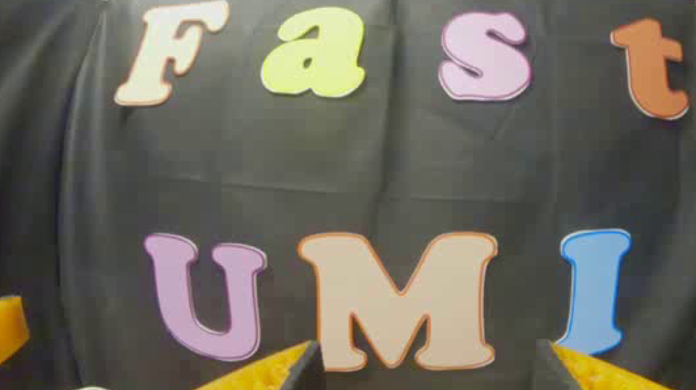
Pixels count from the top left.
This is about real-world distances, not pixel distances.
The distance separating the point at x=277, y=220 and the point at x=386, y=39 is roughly 505 millimetres.
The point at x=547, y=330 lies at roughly 786 millimetres from the camera.
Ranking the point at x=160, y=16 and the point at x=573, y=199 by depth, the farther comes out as the point at x=160, y=16.
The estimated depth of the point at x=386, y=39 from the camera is 884 millimetres.
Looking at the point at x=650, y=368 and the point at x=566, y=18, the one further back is the point at x=566, y=18.
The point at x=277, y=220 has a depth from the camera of 849 millimetres.
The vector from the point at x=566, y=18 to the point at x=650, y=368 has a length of 1032 millimetres.
